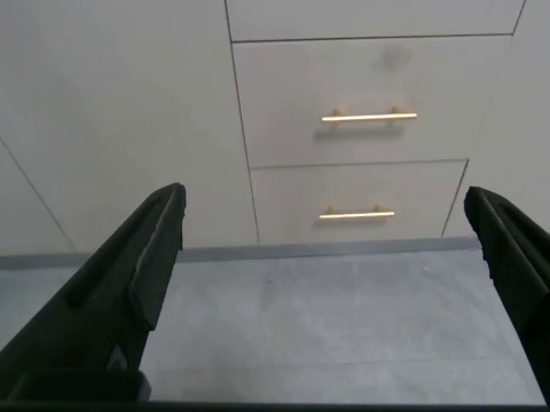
Of the point at (415,326) and the point at (369,243), which has the smaller depth?
the point at (415,326)
